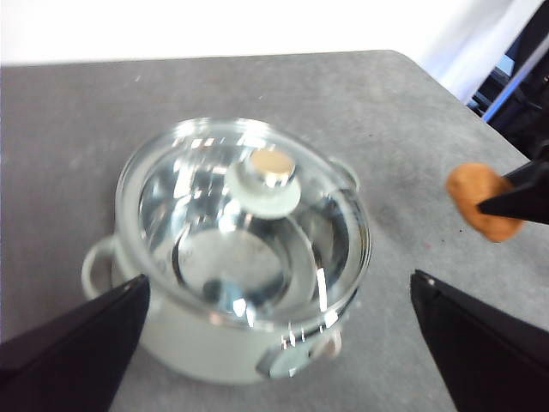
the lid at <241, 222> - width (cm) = 23.4
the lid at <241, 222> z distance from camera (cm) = 49.8
